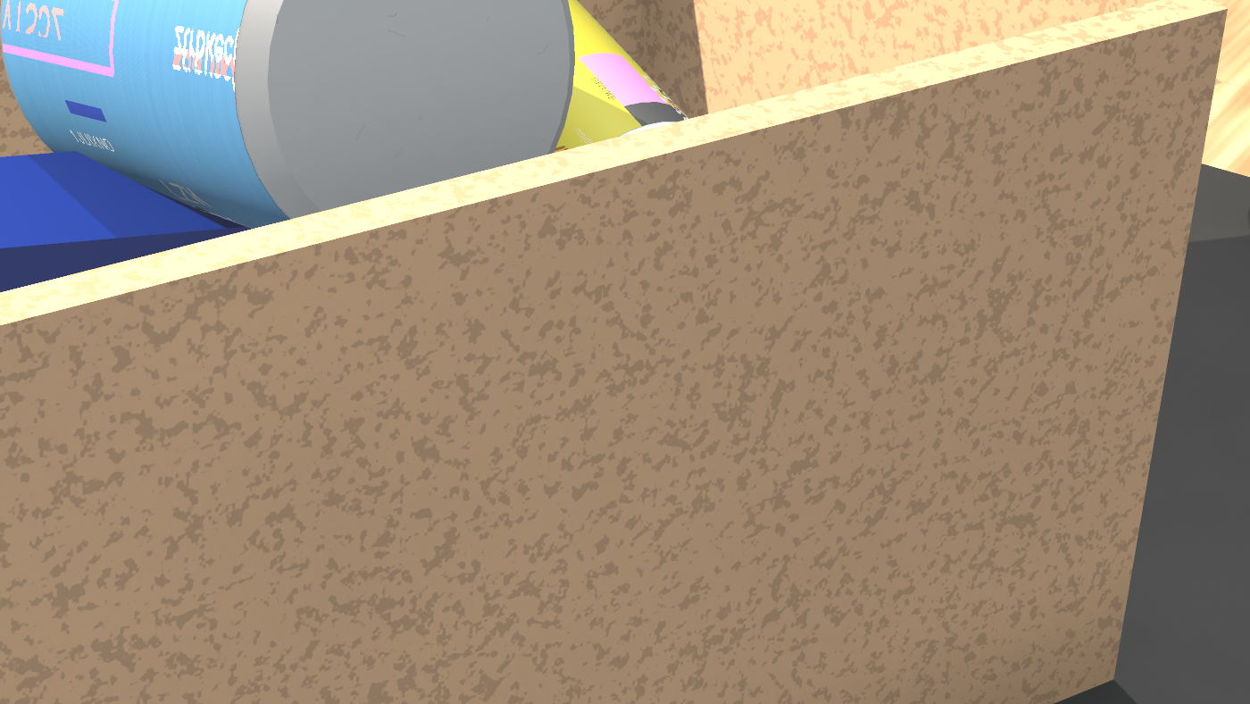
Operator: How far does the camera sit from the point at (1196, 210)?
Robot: 91.3cm.
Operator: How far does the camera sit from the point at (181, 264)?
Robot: 50.0cm.
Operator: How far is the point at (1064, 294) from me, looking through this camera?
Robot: 62.8cm.
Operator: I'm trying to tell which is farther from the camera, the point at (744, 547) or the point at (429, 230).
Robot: The point at (744, 547).
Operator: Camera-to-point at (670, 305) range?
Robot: 56.3cm.
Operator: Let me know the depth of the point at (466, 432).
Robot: 54.8cm.
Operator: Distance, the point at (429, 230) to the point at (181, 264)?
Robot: 4.6cm.
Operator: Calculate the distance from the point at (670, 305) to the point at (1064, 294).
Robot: 10.6cm.
